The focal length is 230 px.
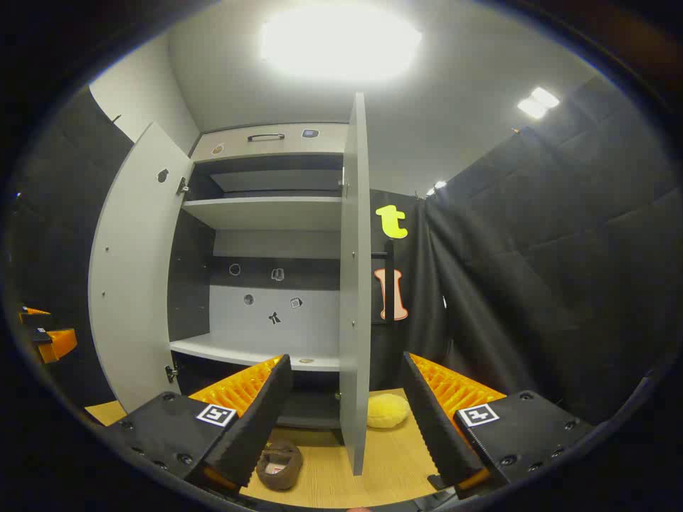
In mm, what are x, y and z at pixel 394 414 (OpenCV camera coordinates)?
(155, 537, 513)

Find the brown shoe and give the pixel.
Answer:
(279, 464)

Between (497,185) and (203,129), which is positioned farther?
(497,185)

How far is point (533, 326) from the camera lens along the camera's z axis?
571mm

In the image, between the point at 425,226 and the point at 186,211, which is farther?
the point at 425,226

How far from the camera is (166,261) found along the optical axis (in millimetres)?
466

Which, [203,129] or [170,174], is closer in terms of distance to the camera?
[170,174]

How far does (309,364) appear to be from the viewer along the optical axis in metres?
0.478

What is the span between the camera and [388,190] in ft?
5.359

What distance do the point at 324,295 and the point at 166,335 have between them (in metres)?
0.526

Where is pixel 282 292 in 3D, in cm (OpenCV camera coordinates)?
(-20.3, 14.1, 74.9)

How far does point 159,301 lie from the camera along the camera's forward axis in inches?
16.50

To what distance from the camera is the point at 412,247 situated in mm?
1321

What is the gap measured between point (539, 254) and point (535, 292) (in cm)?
16.2

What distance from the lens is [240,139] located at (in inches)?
22.61

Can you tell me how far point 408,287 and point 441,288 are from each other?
19.4cm

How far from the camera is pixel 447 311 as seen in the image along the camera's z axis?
1115mm

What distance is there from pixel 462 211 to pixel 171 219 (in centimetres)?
128.0
